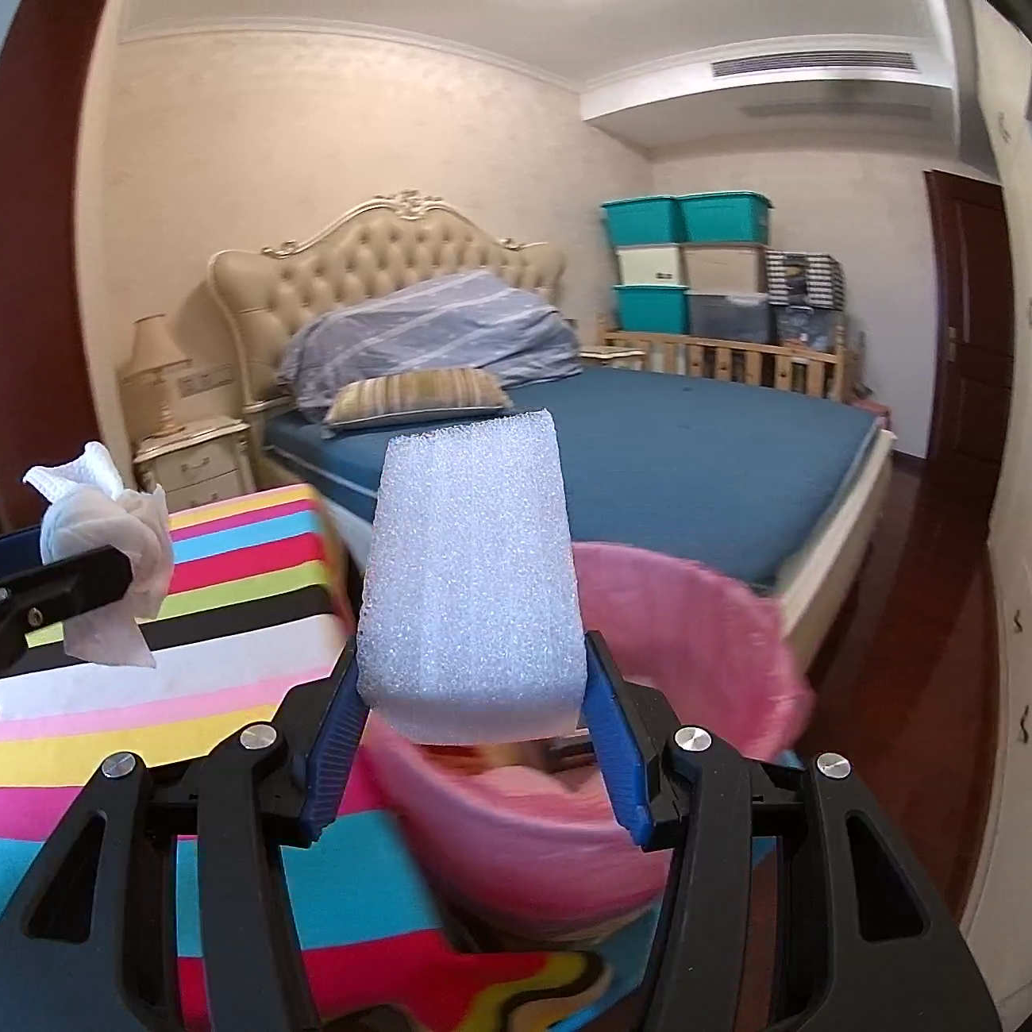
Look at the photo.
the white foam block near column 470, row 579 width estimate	0.048 meters
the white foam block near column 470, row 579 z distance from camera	0.107 meters
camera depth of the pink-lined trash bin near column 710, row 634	0.275 meters
